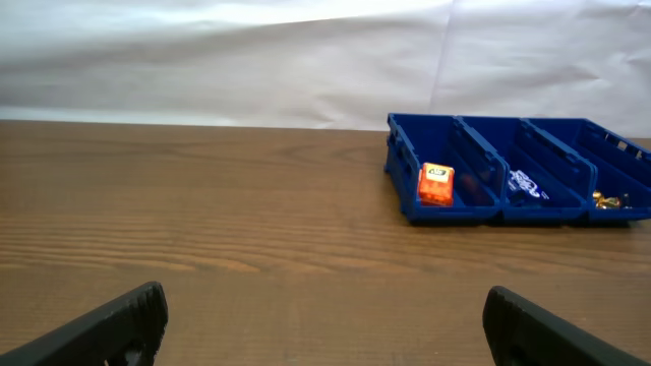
What lateral offset do the fingertips have to make up to be aligned with the orange candy? [millimeters]
right 125 millimeters
how much further forward from the fingertips to the orange candy
[millimeters]
298 millimeters
